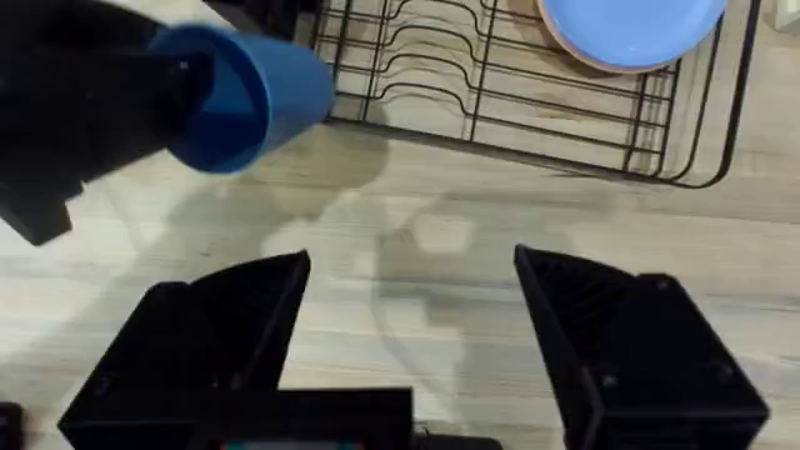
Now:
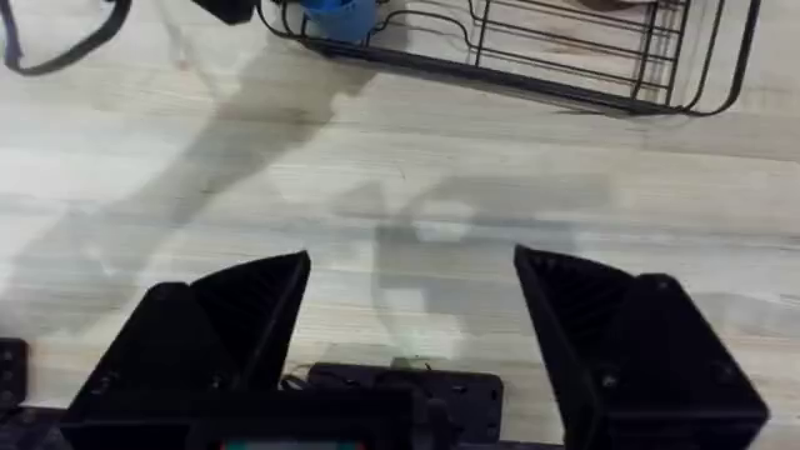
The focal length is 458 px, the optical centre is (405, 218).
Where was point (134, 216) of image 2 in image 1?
[133, 280]
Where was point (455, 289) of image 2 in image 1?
[453, 351]
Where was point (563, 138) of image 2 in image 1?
[558, 201]
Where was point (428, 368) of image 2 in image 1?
[426, 432]
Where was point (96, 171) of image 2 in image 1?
[97, 235]
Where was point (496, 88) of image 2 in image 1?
[492, 152]
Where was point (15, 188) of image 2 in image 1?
[16, 251]
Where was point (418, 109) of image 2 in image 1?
[415, 173]
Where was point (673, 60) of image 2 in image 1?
[664, 126]
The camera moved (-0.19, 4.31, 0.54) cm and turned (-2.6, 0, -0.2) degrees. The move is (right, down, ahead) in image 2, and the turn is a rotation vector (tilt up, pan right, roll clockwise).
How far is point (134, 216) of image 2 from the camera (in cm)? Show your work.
Match in image 1: (133, 280)
Lens distortion: small
With the camera's turn undone = (133, 280) rotated by (2.6, 0, 0.2) degrees = (134, 258)
Shift in y = 258 − 216 = 42 px
Pixels from centre = 258 − 218 = 40 px
Depth = (focal length × move down − pixels from centre × move ahead) / shift = (458 × 4.31 − 40 × 0.54) / 42 = (1973.98 − 21.6) / 42 = 1952.38 / 42 = 46.5 cm
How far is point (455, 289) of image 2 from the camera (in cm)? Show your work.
Match in image 1: (453, 351)
Lens distortion: small
With the camera's turn undone = (453, 351) rotated by (2.6, 0, 0.2) degrees = (452, 329)
Shift in y = 329 − 289 = 40 px
Pixels from centre = 329 − 218 = 111 px
Depth = (focal length × move down − pixels from centre × move ahead) / shift = (458 × 4.31 − 111 × 0.54) / 40 = (1973.98 − 59.94) / 40 = 1914.04 / 40 = 47.9 cm
